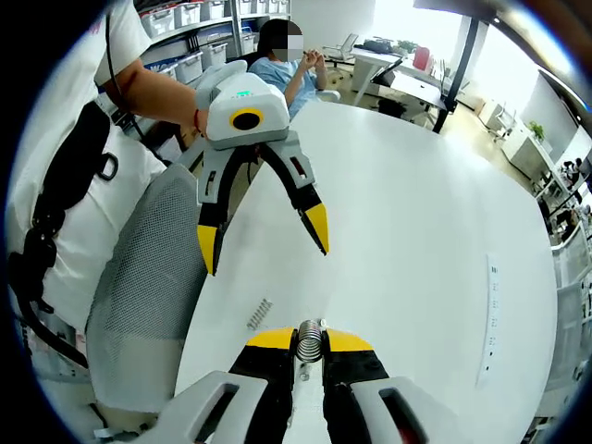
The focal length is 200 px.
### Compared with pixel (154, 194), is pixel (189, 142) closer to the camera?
no

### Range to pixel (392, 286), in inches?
Somewhere near 11.7 inches.

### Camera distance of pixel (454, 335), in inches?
Somewhere near 9.8 inches.

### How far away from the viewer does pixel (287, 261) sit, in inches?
It's roughly 12.5 inches from the lens.

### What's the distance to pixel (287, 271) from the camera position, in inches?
I'd say 12.2 inches.

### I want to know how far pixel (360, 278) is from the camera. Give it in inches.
12.0 inches or so.

